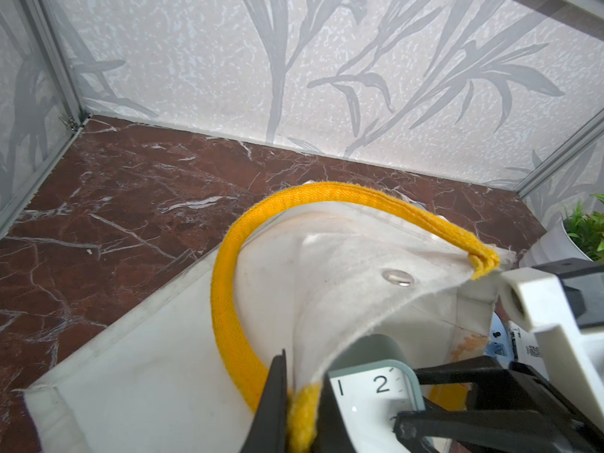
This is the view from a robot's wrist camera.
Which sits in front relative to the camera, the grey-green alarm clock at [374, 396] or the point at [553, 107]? Pretty sure it's the grey-green alarm clock at [374, 396].
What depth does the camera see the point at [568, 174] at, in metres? Roughly 0.719 metres from the viewpoint.
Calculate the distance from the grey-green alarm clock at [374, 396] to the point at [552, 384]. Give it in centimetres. 11.4 centimetres
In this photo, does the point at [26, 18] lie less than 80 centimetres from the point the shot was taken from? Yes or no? yes
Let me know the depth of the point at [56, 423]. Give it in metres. About 0.230 metres from the camera.
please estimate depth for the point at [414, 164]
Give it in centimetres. The point at [414, 164] sits about 71.2 centimetres away.
